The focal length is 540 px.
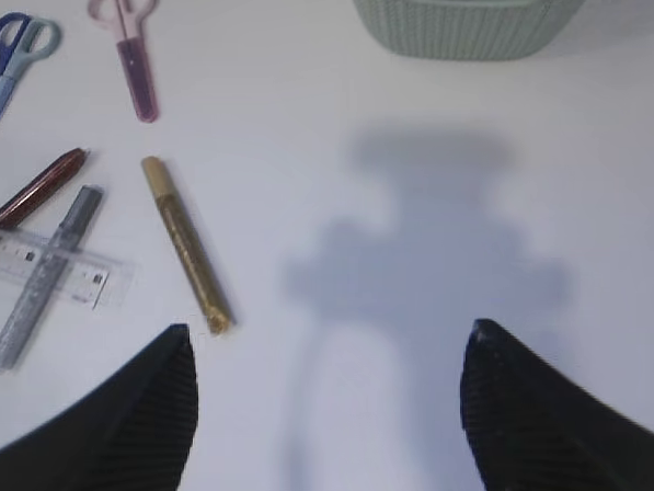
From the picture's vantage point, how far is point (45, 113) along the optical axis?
0.39 m

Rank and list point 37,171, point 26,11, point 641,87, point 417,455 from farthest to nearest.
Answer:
point 26,11 → point 37,171 → point 641,87 → point 417,455

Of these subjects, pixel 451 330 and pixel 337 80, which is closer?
pixel 451 330

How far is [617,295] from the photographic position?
31.0 centimetres

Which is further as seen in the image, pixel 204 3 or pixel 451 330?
pixel 204 3

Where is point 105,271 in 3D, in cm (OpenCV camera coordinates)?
(-14.0, 1.6, 34.3)

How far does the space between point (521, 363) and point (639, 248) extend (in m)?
0.27

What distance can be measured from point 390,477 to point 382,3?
0.871 feet

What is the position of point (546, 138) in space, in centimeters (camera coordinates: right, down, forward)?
(13.9, -6.8, 34.0)

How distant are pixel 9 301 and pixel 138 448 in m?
0.33

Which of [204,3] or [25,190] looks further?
[204,3]

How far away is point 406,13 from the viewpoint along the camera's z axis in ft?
1.00

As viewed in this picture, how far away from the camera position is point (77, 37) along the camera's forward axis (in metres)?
0.41

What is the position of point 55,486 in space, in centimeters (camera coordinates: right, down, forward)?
(-3.2, 2.8, 6.5)

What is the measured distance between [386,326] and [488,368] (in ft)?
0.73

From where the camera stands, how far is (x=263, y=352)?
0.33 metres

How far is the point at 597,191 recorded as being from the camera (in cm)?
32.7

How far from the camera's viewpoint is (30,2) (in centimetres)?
41.9

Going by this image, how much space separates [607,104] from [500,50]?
7.7cm

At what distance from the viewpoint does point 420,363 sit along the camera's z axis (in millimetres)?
316

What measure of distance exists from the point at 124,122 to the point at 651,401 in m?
0.37

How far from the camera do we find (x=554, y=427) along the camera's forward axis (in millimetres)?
78

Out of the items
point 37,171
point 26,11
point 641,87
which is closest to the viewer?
point 641,87
